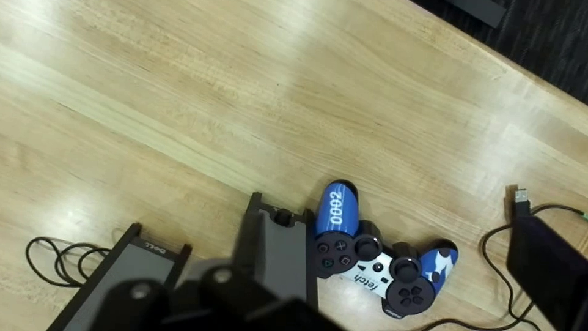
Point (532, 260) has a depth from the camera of 142 millimeters.
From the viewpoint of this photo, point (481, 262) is 476 millimeters away.
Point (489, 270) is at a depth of 477 millimeters.
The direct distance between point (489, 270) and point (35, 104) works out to 492 millimeters.
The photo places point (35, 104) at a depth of 439 millimeters.
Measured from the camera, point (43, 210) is 462 millimeters away.
